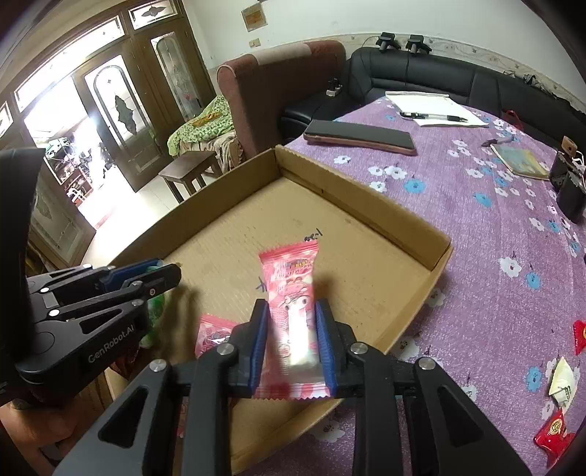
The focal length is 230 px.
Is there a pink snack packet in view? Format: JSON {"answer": true}
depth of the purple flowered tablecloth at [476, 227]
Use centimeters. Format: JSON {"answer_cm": 16.4}
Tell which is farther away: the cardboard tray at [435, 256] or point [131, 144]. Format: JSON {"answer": "point [131, 144]"}
